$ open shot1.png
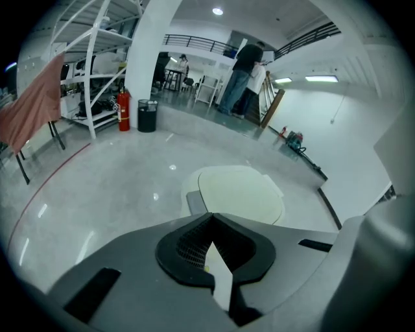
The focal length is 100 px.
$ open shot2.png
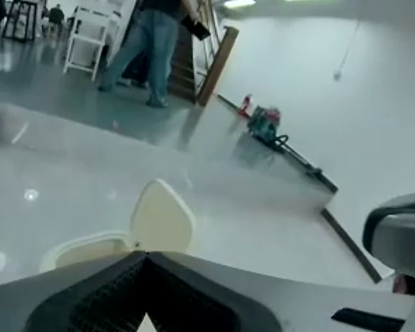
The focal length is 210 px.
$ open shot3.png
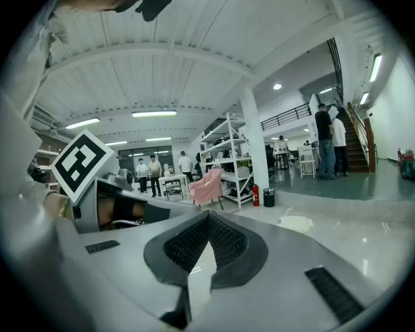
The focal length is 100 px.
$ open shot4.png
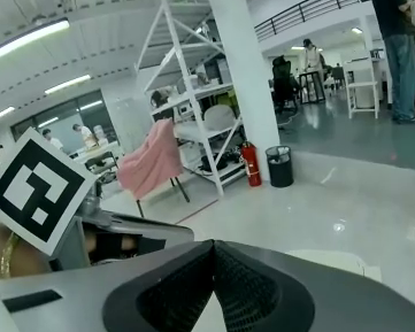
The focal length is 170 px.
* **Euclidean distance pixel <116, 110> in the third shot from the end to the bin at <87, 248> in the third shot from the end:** 1.35 metres
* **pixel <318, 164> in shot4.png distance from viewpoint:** 1.27 metres
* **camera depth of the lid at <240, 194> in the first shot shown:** 0.23 metres
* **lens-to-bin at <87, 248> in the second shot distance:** 0.45 metres
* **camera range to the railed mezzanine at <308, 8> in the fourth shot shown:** 4.30 metres
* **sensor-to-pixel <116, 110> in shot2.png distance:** 1.55 metres
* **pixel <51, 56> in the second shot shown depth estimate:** 2.07 metres
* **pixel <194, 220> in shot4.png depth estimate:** 1.45 metres
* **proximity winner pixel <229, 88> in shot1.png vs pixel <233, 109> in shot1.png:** pixel <229, 88> in shot1.png
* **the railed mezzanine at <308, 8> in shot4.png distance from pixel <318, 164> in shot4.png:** 6.97 metres
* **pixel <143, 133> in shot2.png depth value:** 1.44 metres
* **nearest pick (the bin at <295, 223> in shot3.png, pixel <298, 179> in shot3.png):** the bin at <295, 223> in shot3.png
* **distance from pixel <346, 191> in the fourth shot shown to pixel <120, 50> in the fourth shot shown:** 5.07 metres
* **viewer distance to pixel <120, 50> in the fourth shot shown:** 3.56 metres
